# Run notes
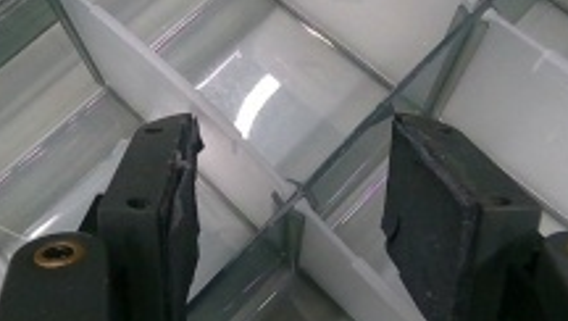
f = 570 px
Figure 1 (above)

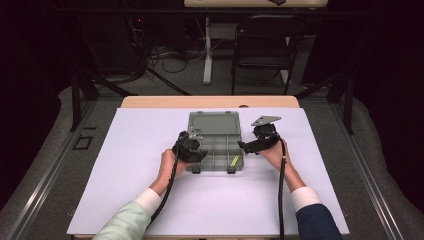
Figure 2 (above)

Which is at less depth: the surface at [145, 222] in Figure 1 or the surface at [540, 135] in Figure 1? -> surface at [145, 222] in Figure 1
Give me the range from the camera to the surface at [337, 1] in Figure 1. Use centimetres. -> 13.3
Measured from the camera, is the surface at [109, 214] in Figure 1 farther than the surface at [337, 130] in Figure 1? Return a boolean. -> false
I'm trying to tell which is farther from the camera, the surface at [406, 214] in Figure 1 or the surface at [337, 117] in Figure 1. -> surface at [337, 117] in Figure 1
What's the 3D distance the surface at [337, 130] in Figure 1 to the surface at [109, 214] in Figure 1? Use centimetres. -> 8.3
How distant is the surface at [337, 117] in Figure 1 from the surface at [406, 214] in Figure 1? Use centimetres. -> 5.9
